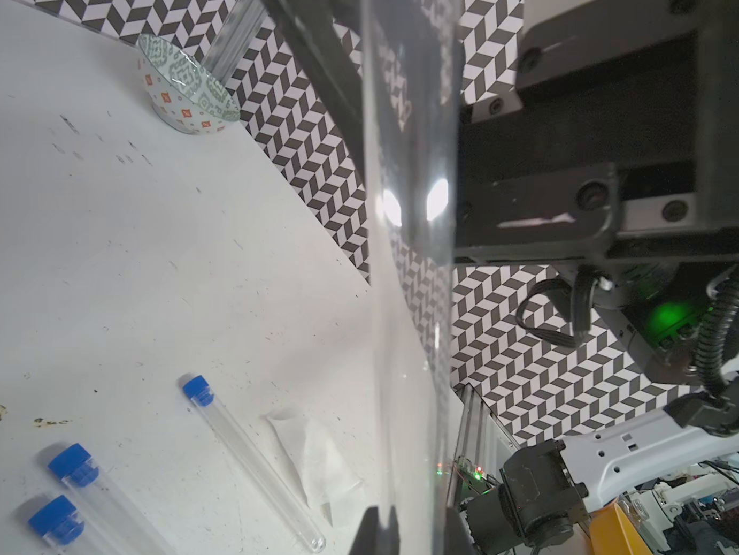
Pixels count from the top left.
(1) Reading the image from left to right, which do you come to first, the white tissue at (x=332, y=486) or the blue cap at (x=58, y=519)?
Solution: The blue cap
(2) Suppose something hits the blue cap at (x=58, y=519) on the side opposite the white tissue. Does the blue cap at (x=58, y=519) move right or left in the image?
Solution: Right
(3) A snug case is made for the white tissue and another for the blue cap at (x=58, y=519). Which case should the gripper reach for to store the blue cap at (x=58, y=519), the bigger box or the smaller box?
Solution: The smaller box
